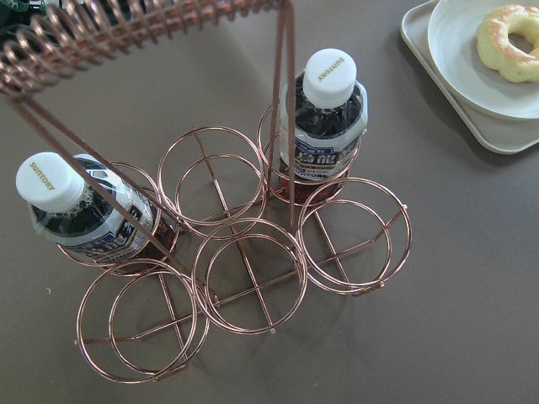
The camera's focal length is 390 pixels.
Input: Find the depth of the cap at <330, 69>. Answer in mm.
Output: 225 millimetres
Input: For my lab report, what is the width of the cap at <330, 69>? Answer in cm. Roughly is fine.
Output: 3 centimetres
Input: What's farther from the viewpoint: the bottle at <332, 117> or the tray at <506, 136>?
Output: The tray
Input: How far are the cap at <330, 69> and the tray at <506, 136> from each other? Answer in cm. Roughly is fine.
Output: 32 centimetres
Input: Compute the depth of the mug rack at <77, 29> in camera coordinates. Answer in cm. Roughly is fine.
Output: 11 centimetres
